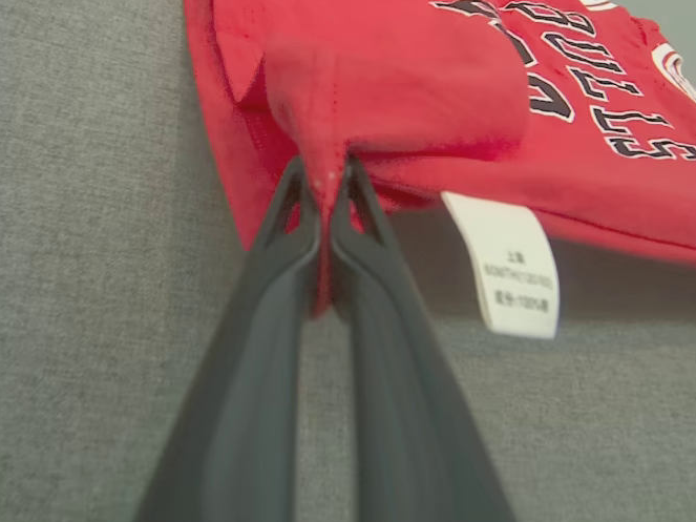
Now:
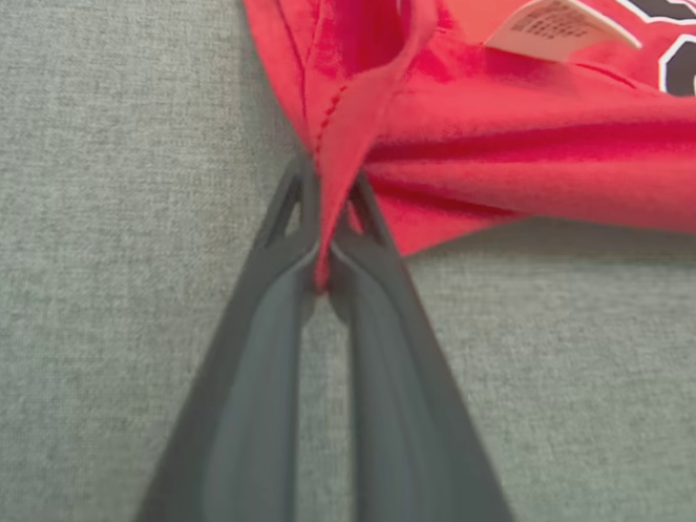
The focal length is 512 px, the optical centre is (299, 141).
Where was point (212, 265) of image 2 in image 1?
[129, 267]
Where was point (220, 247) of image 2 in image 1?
[138, 254]
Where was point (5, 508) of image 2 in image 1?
out of view
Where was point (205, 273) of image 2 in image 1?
[122, 273]
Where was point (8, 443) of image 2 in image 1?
out of view
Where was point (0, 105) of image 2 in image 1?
out of view
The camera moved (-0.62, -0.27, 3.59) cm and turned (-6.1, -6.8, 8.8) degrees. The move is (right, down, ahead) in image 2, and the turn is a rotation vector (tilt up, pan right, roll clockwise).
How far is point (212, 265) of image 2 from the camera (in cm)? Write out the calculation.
Same point in image 1: (129, 267)
Lens distortion: small
Without the rotation = (129, 267) rotated by (6.1, 6.8, -8.8) degrees = (213, 226)
Parallax in y = 226 - 265 = -39 px
Pixels from centre = 226 - 141 = 85 px
Depth = (focal length × move down - pixels from centre × move ahead) / parallax = (512 × (-0.27) - 85 × 3.59) / (-39) = (-138.24 - 305.15) / (-39) = -443.39 / (-39) = 11.4 cm
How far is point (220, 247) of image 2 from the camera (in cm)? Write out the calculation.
Same point in image 1: (138, 254)
Lens distortion: small
Without the rotation = (138, 254) rotated by (6.1, 6.8, -8.8) degrees = (219, 213)
Parallax in y = 213 - 247 = -34 px
Pixels from centre = 213 - 141 = 72 px
Depth = (focal length × move down - pixels from centre × move ahead) / parallax = (512 × (-0.27) - 72 × 3.59) / (-34) = (-138.24 - 258.48) / (-34) = -396.72 / (-34) = 11.7 cm
